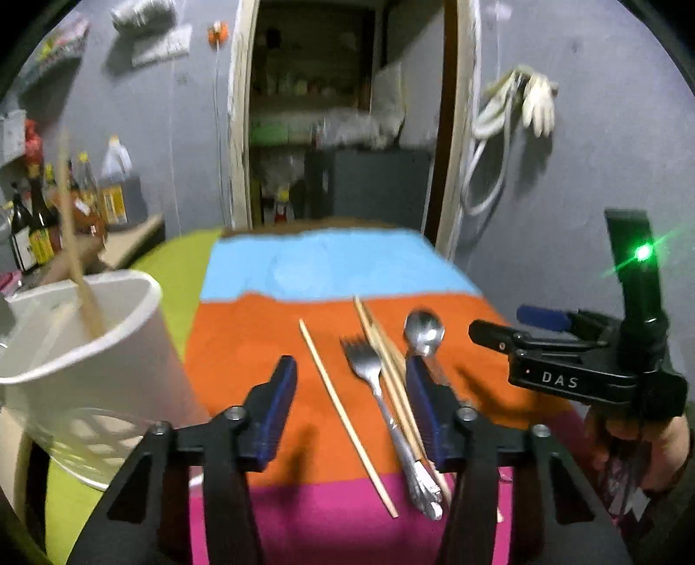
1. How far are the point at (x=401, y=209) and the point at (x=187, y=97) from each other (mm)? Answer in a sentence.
My estimate is 1031 millimeters.
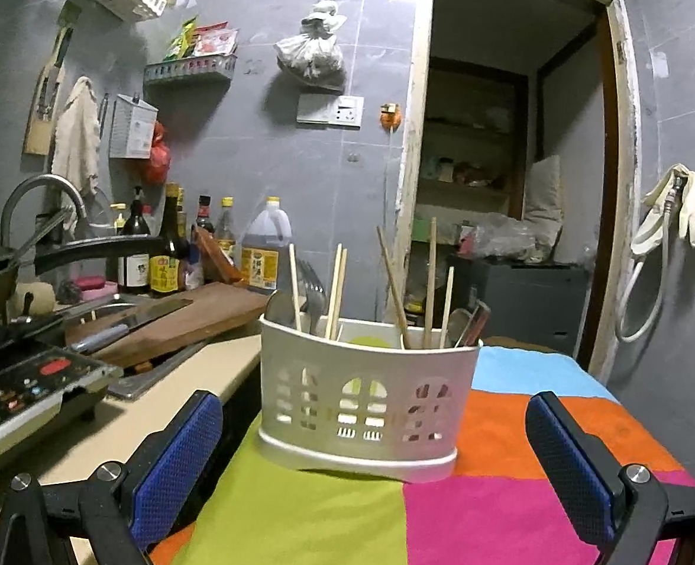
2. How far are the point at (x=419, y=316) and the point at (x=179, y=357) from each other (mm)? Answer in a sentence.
My estimate is 1668 millimeters.
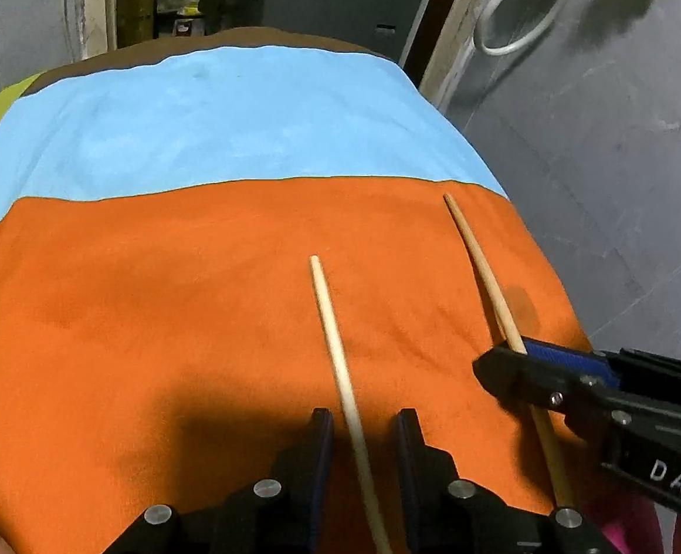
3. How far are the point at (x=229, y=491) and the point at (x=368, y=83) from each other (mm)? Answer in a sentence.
My estimate is 280 millimeters.
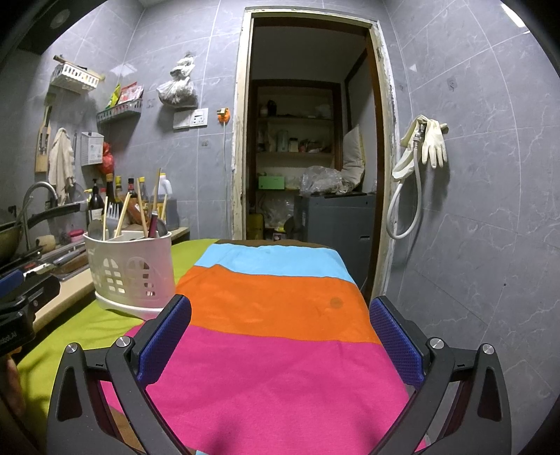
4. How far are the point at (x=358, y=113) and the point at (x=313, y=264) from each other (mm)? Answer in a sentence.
My estimate is 1675 millimeters.
